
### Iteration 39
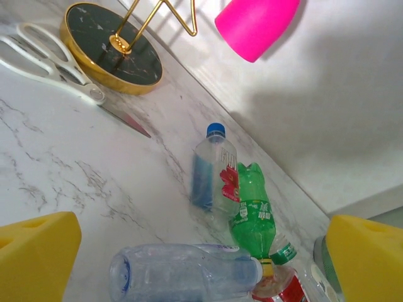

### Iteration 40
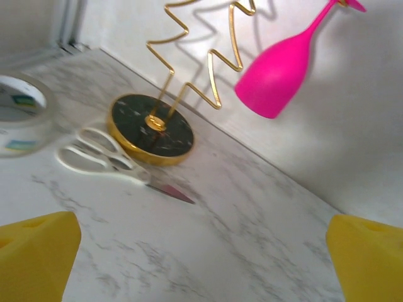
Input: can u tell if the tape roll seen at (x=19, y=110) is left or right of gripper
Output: left
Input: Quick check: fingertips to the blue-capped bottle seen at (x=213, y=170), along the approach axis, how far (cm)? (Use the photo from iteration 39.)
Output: roughly 20.0 centimetres
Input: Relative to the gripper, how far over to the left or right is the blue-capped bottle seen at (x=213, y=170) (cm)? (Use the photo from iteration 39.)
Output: right by 1.2 centimetres
